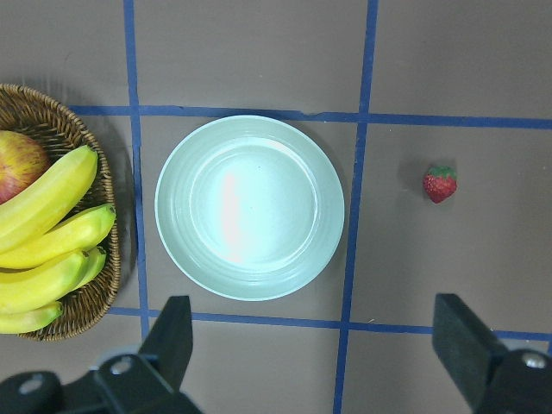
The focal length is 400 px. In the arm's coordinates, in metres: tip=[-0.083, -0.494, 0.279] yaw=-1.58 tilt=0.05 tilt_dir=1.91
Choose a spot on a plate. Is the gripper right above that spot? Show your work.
Plate: at (167, 216)
Spot straight below the gripper: (310, 186)
Offset right in the picture ≈ -0.152 m
Offset up in the picture ≈ -0.029 m
Picture right, in the arm's axes = (cos(yaw), sin(yaw)) = (cos(-1.58), sin(-1.58)) = (-0.009, -1.000)
Picture up, in the arm's axes = (-sin(yaw), cos(yaw)) = (1.000, -0.009)
Move = offset right · picture right + offset up · picture up = -0.152 · (-0.009, -1.000) + (-0.029) · (1.000, -0.009) = (-0.028, 0.152) m
Target = tip + move = (-0.083, -0.494) + (-0.028, 0.152) = (-0.111, -0.342) m
Distance to move = √((-0.028)² + 0.152²) = 0.155 m
Lined up (within 0.02 m)? 0.155 ≥ 0.02, so no
